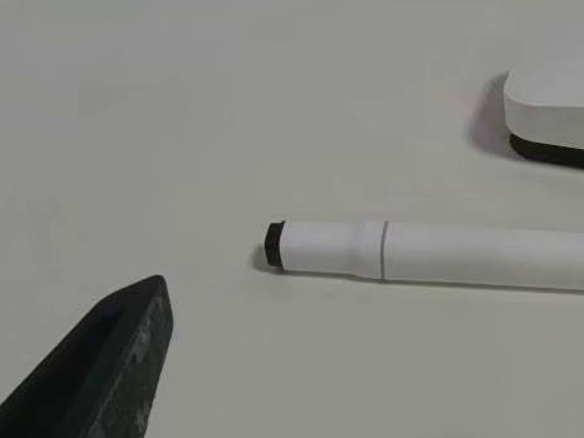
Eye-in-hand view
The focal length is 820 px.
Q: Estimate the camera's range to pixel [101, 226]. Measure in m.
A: 0.284 meters
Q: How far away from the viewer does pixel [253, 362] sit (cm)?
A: 22.7 centimeters
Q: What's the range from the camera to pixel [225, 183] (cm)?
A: 29.4 centimeters
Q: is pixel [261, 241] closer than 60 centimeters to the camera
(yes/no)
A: Yes
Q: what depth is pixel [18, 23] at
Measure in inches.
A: 16.1 inches
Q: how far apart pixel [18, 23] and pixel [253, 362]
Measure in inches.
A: 9.8 inches
